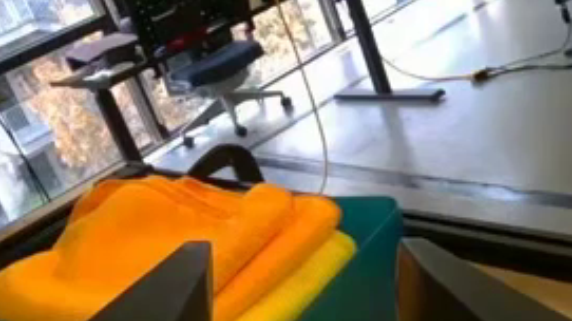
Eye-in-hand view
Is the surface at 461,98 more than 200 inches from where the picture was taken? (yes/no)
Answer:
No
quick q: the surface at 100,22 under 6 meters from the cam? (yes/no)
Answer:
Yes
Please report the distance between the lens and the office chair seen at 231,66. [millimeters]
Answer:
About 3768 millimeters from the camera.
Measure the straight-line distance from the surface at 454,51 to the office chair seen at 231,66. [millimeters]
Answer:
Straight line: 1250 millimeters.
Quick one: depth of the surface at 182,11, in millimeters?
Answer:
The depth is 2431 millimeters.
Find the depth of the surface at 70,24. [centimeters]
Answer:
Maybe 356.3 centimeters.
